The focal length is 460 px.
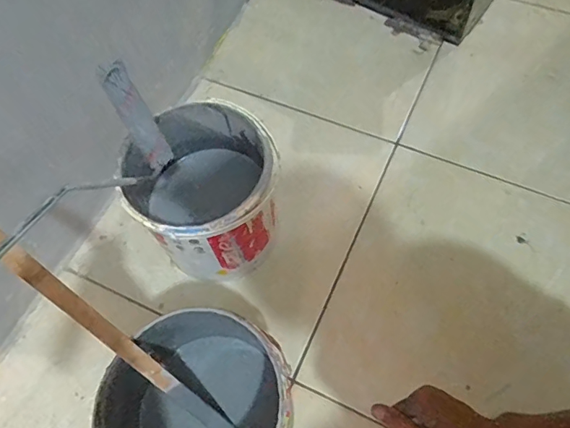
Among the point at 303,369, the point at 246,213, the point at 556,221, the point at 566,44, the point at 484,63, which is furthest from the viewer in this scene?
the point at 566,44

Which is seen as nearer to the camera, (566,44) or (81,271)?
(81,271)

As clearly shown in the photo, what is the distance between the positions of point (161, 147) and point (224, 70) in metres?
0.371

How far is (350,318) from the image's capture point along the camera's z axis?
0.630 m

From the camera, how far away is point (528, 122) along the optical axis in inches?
29.45

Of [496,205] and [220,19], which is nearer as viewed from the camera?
[496,205]

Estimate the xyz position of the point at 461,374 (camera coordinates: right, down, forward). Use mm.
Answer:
(223, 203, 583)

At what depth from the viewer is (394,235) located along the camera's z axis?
0.667 m

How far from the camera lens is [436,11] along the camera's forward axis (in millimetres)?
766

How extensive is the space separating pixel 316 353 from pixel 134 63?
48.5cm

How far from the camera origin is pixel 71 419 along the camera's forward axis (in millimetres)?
581

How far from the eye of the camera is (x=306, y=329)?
2.033 feet

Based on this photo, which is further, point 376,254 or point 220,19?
point 220,19

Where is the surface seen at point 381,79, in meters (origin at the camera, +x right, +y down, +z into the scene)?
(0.169, -0.237, 0.814)

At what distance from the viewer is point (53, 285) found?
376 millimetres

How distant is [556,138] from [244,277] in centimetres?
53.6

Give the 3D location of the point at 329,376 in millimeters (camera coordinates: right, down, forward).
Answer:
(57, 207, 590)

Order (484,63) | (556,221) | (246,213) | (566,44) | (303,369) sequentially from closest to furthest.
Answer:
(246,213), (303,369), (556,221), (484,63), (566,44)

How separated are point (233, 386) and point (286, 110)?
443 mm

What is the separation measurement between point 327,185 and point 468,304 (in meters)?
0.262

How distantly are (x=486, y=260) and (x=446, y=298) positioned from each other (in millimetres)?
81

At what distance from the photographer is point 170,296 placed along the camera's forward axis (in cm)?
64.1

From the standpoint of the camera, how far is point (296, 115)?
760 mm
